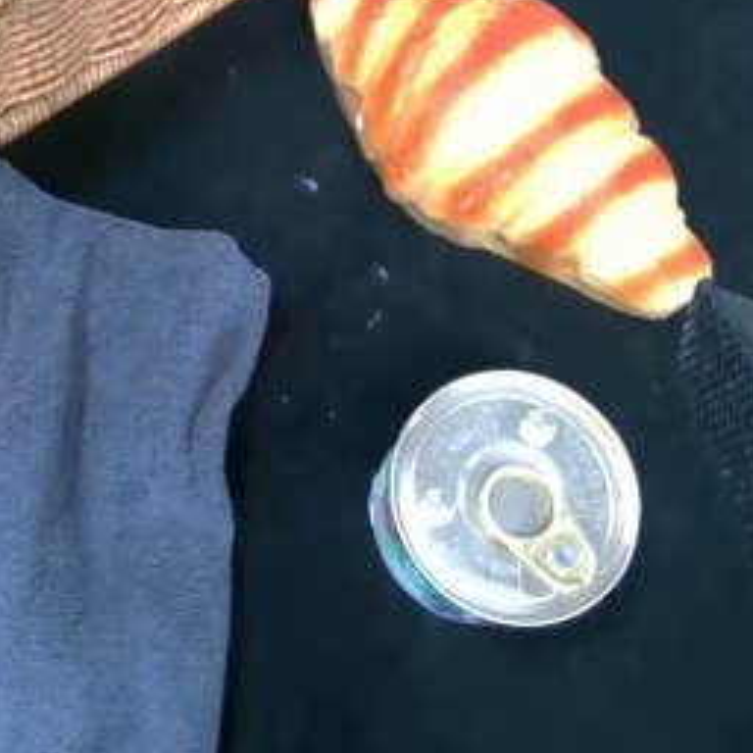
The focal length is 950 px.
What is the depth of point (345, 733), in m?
0.255
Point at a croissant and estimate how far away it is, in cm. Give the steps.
Position in the image: (516, 160)
Endpoints: (403, 206), (604, 77)
Apparent size = √((604 - 403)² + (206 - 77)²) = 239 px
Actual size ≈ 7.2 cm
Distance from the camera = focal length · actual size / apparent size = 950 · 7.2 / 239 = 28.6 cm
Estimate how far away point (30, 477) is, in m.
0.247
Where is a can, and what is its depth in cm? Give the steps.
Position in the image: (501, 498)
Endpoints: (505, 372), (505, 625)
Apparent size = 625 - 372 = 253 px
Actual size ≈ 6.6 cm
Distance from the camera = focal length · actual size / apparent size = 950 · 6.6 / 253 = 24.8 cm
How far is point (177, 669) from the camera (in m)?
0.244
